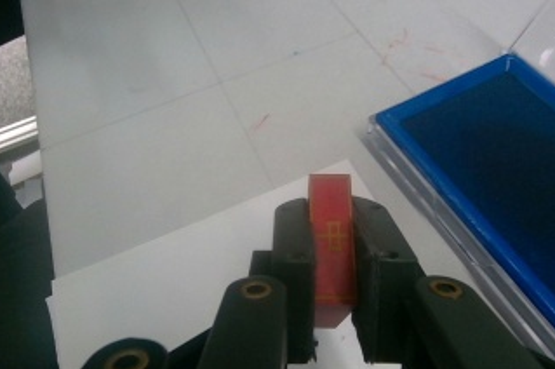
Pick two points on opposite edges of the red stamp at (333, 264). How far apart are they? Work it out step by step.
Real span ≈ 3.9 cm
Edges: (329, 175), (337, 327)
Span in pixels = √((337 − 329)² + (327 − 175)²) = 152 px
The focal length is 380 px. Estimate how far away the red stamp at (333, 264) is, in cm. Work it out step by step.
Distance from the camera = focal length × real span / span in pixels = 380 × 3.9 / 152 = 9.8 cm
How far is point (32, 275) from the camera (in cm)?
17.4
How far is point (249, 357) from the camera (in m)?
0.054
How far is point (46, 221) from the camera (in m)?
0.190
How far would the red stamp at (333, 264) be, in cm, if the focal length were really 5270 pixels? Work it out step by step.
Distance from the camera = focal length × real span / span in pixels = 5270 × 3.9 / 152 = 135.2 cm
